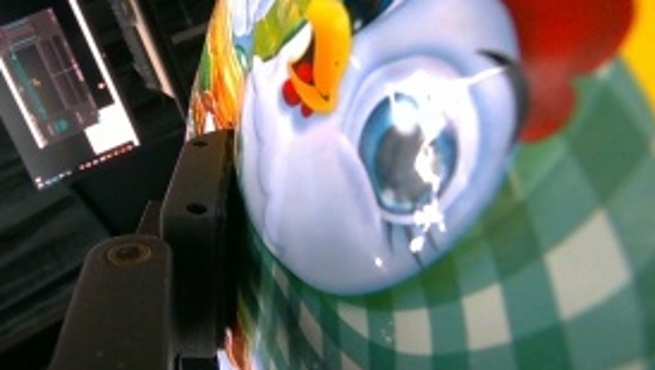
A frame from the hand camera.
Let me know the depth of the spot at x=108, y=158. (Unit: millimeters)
Close to 1616 mm.
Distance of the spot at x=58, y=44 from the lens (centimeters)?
Around 150.7 cm.
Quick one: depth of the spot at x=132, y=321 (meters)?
Its depth is about 0.067 m.
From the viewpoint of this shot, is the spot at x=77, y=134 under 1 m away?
no
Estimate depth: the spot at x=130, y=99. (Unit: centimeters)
161.5 cm.
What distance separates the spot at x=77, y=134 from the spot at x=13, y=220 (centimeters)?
Roughly 72.8 cm.
